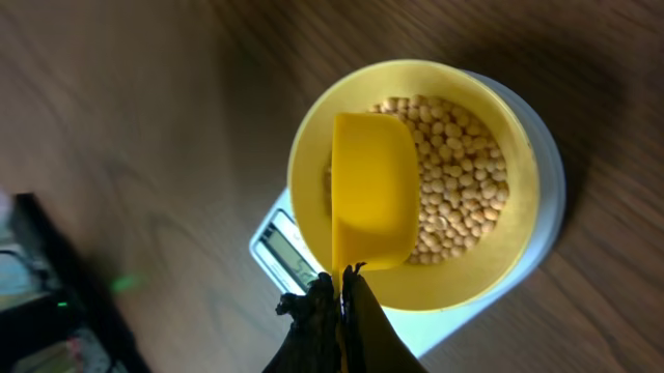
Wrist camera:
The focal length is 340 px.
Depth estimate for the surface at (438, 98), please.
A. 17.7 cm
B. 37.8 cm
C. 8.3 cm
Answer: A. 17.7 cm
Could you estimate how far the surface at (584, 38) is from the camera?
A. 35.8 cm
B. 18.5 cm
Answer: B. 18.5 cm
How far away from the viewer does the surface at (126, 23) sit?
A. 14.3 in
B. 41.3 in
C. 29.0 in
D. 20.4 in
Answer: A. 14.3 in
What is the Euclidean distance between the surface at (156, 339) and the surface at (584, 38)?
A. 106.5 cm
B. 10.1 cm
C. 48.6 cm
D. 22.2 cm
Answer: C. 48.6 cm
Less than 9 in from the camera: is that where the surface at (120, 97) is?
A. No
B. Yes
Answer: A. No
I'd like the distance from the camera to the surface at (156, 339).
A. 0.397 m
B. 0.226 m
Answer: A. 0.397 m
